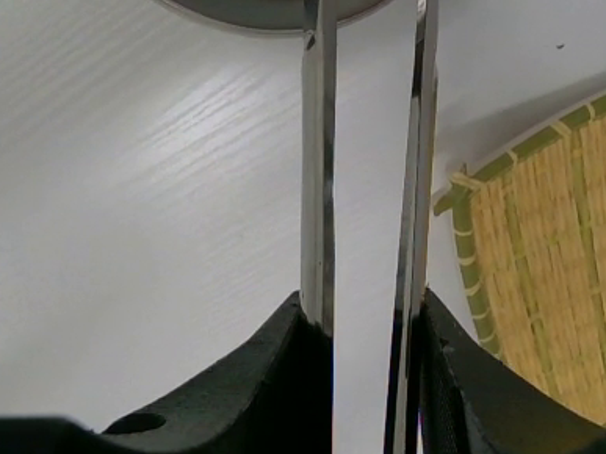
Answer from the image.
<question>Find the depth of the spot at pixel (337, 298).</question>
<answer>285 millimeters</answer>
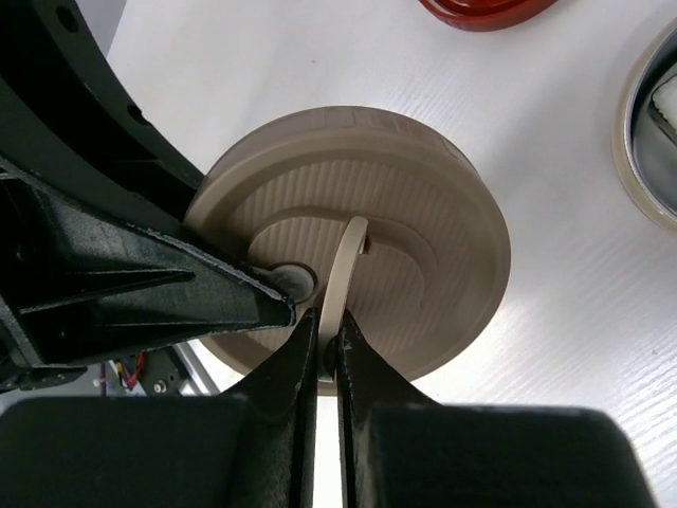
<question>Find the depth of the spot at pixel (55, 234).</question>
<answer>117 millimeters</answer>
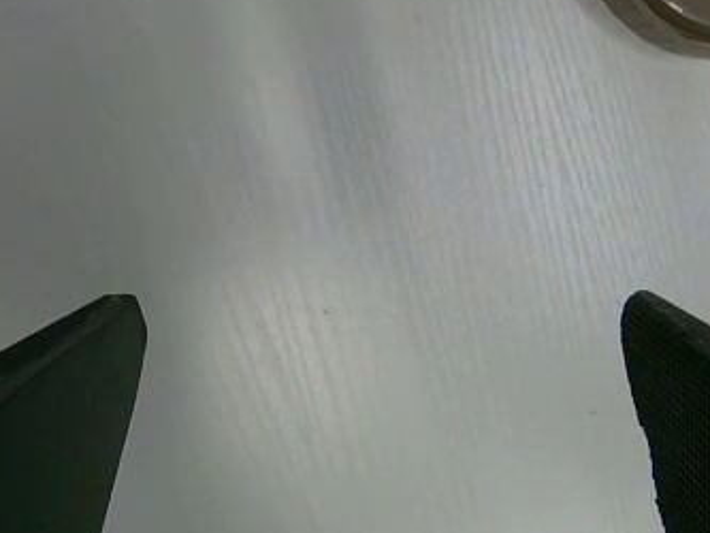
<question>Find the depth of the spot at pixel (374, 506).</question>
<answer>287 millimeters</answer>
